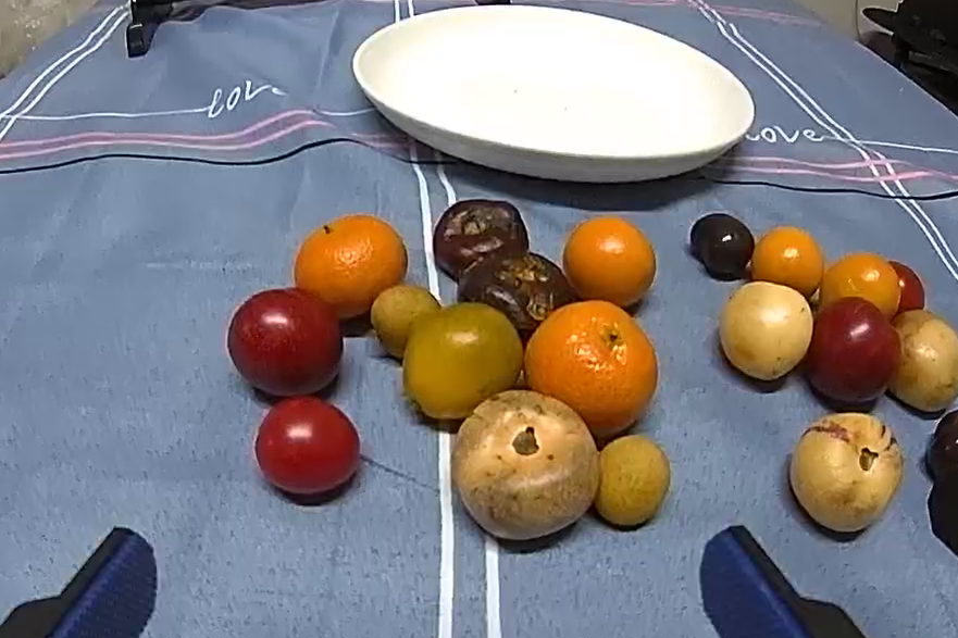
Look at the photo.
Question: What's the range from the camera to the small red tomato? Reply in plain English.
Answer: Approximately 19.7 centimetres.

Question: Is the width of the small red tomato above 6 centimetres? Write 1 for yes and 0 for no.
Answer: 0

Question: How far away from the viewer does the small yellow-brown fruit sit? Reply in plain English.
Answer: Estimated at 19.1 centimetres.

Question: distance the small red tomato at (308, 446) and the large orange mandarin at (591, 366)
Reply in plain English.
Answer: Straight line: 9.1 centimetres.

